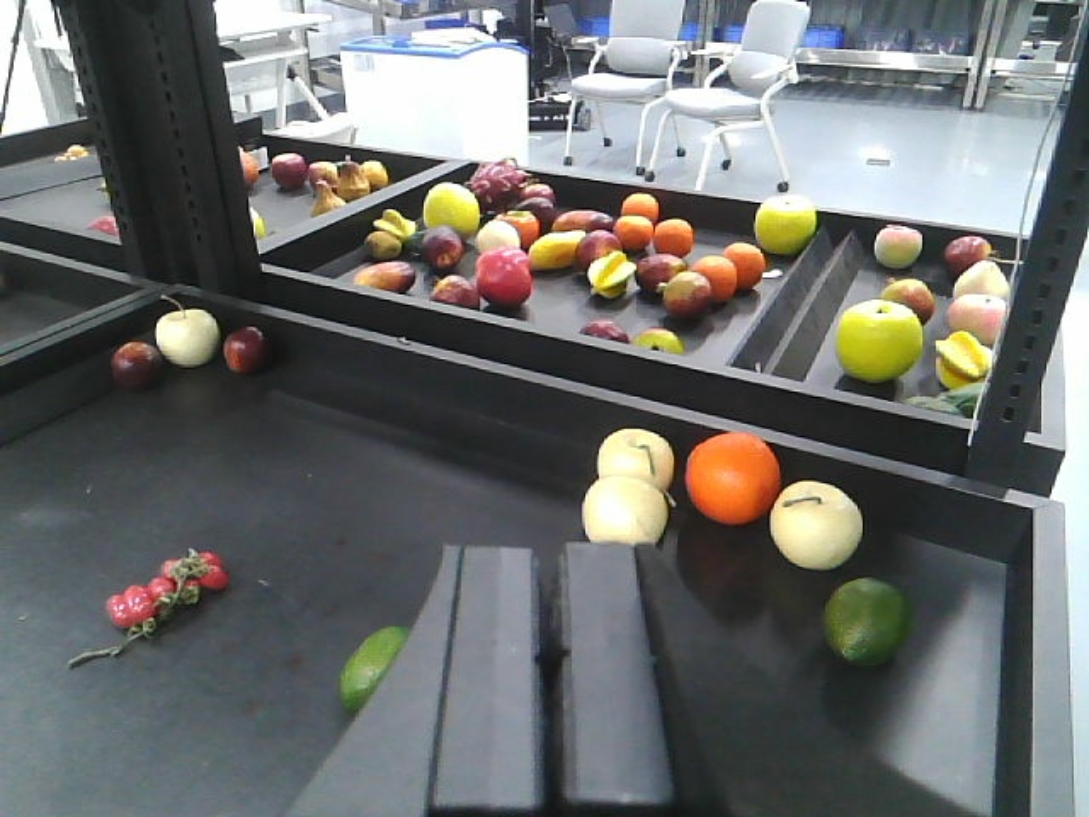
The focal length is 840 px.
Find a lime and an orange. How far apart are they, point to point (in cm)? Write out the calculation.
Lime: pixel (868, 613), depth: about 67.7 cm
Orange: pixel (732, 472), depth: about 81.7 cm
Offset across the image: about 12.4 cm
Depth offset = 81.7 - 67.7 = 14.0 cm
Distance = sqrt(offset across the image^2 + depth offset^2) = sqrt(12.4^2 + 14.0^2) = 18.7 cm
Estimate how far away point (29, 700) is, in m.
0.669
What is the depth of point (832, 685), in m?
0.684
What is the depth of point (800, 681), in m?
0.686
